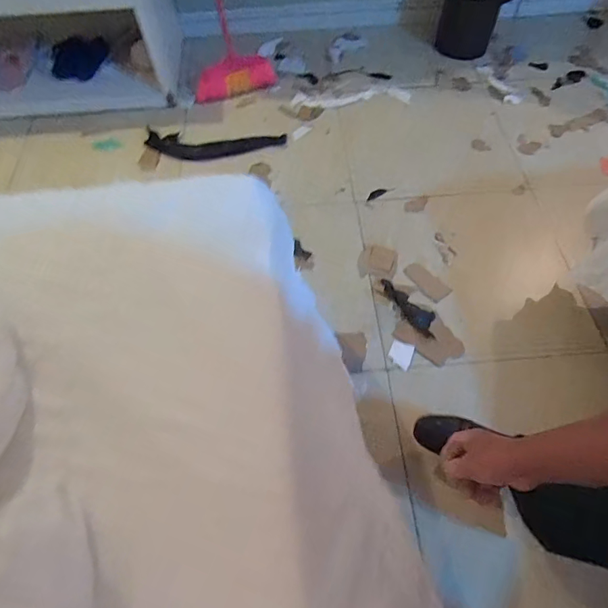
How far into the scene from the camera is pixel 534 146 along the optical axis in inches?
61.52

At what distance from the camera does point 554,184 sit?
1489 mm

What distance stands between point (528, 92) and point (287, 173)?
105.2 centimetres

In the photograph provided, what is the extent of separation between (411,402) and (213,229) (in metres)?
0.68

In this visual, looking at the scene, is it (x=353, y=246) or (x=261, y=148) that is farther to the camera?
(x=261, y=148)

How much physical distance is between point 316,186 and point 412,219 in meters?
0.34

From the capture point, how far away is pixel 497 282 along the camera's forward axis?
132.7 cm

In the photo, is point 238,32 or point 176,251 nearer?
point 176,251

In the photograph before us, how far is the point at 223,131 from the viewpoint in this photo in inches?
60.25

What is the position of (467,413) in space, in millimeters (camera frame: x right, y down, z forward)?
(416, 277, 1083)

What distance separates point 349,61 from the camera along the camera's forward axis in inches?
68.71

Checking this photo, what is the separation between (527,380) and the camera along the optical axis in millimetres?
1142

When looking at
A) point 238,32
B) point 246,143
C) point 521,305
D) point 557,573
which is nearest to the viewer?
point 557,573

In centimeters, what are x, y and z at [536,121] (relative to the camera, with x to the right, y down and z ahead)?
(87.8, -68.8, 161.4)

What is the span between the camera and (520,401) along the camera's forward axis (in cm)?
110.5

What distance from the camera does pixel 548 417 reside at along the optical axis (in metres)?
1.07

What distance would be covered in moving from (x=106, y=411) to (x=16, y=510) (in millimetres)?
149

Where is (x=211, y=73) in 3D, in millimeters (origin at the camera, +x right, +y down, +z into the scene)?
(-354, -883, 1638)

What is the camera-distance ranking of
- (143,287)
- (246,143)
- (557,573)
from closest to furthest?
(143,287) < (557,573) < (246,143)

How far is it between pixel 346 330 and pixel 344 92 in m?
0.99

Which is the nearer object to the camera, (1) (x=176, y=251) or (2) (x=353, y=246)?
(1) (x=176, y=251)

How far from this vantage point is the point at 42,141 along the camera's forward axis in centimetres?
148.3

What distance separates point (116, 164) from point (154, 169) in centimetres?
13.1
